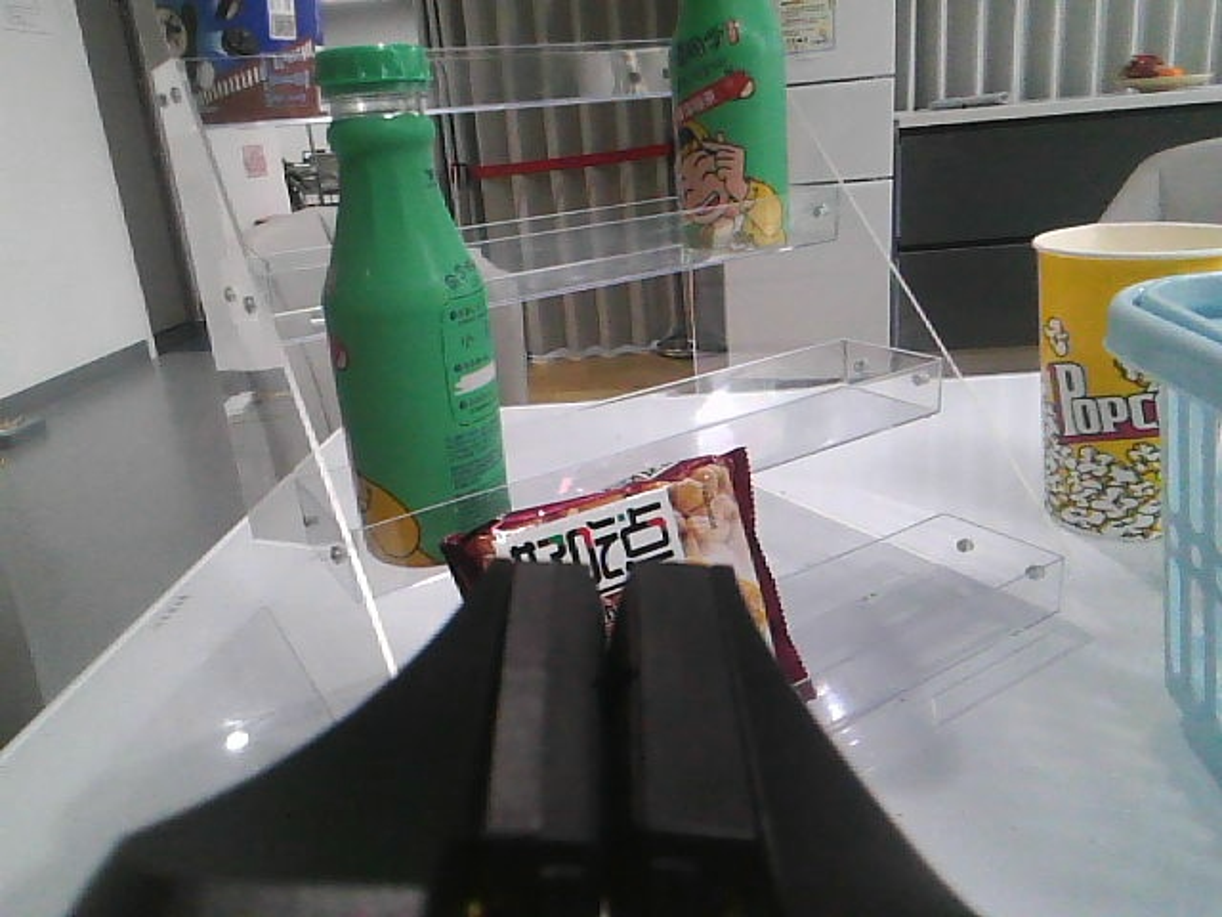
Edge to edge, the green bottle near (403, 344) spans 6.5 cm.
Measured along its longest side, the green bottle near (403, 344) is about 19.9 cm.
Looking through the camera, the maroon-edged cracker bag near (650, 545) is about 38.6 cm away.
